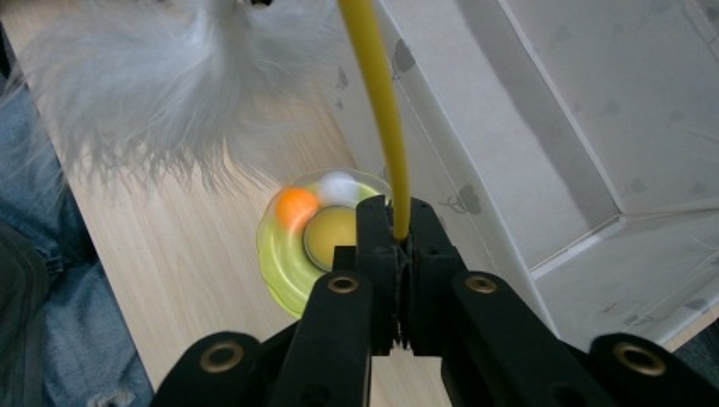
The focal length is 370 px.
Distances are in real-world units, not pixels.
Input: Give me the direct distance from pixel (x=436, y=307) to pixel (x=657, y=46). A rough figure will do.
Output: 41 centimetres.
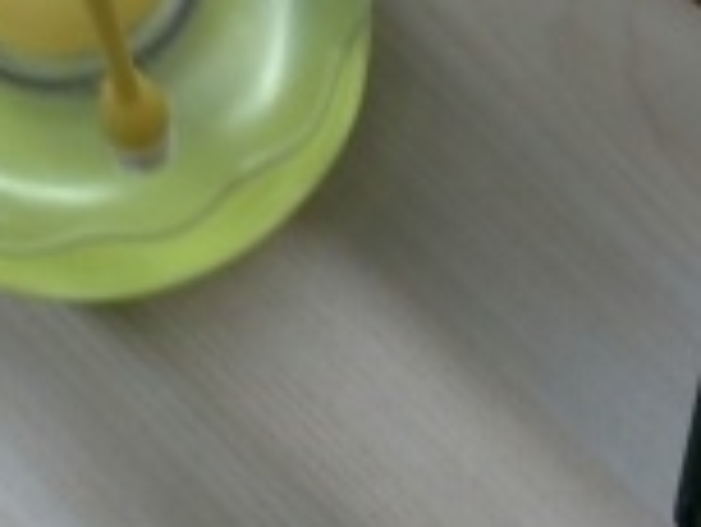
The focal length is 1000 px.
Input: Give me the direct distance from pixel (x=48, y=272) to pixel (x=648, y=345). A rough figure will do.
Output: 11 centimetres.
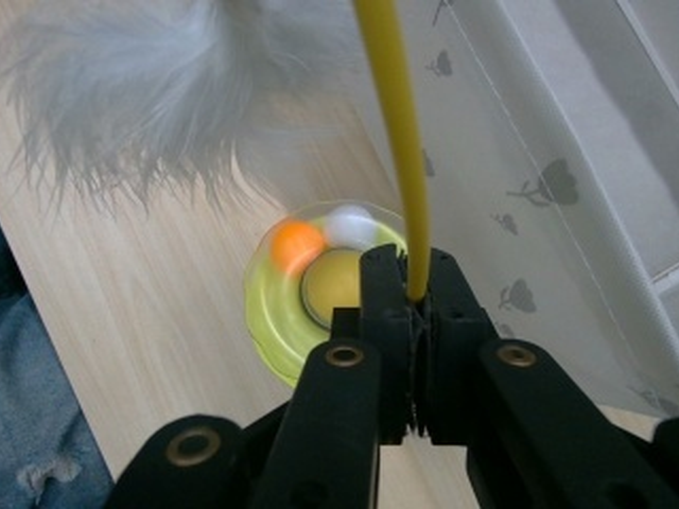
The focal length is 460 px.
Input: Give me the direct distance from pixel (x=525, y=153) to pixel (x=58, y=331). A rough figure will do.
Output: 32 centimetres.
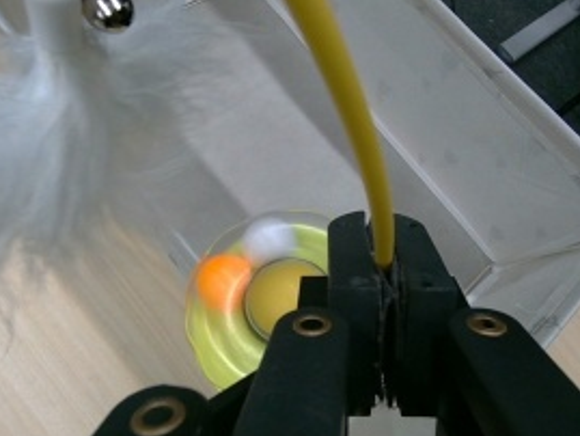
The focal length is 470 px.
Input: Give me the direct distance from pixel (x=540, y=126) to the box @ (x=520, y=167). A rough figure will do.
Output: 5 centimetres.
